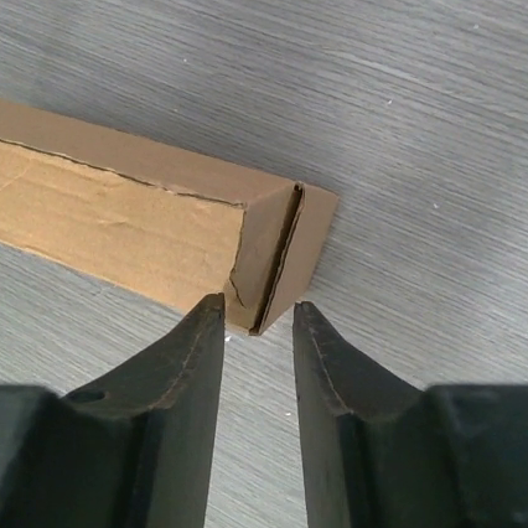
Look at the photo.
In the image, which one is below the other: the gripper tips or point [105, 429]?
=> point [105, 429]
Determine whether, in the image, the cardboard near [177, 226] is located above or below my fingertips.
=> above
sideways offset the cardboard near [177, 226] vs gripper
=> 1.0 in left
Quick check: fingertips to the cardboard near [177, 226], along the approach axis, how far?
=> 0.9 in
